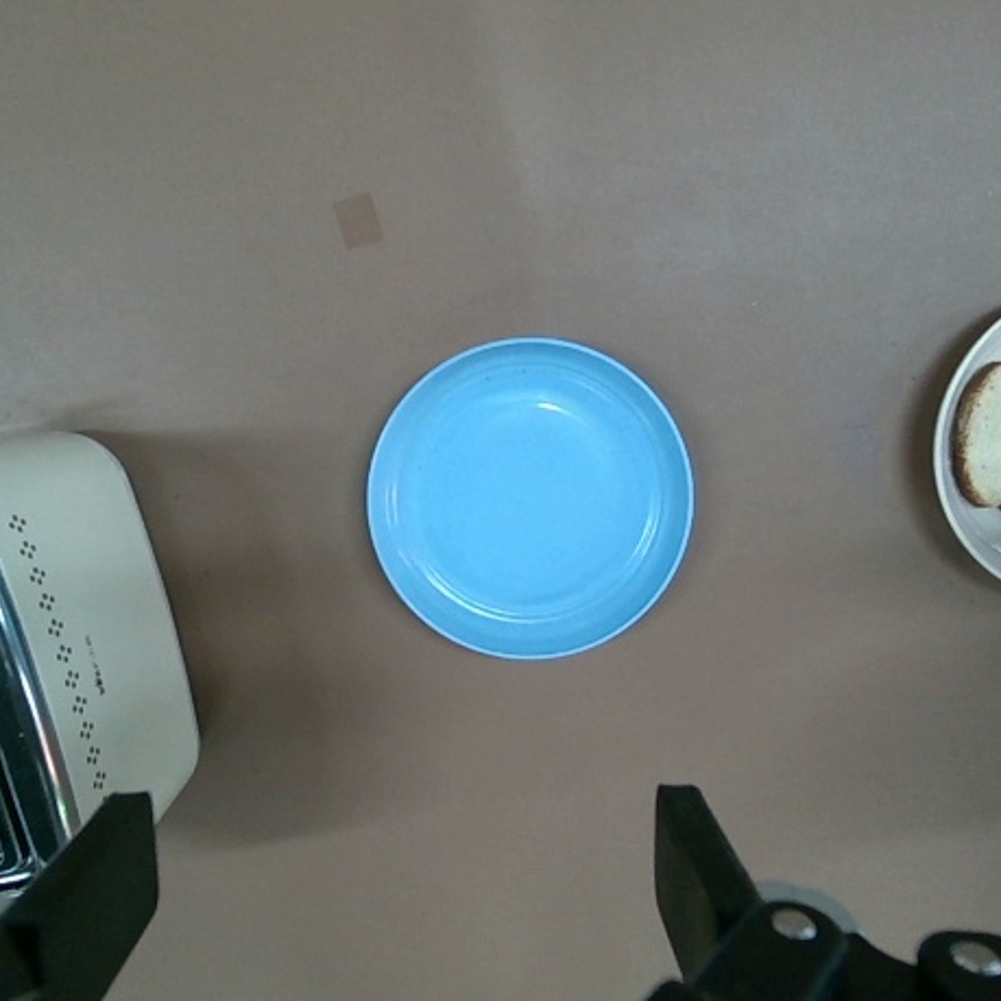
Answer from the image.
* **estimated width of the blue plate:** 19.8 centimeters
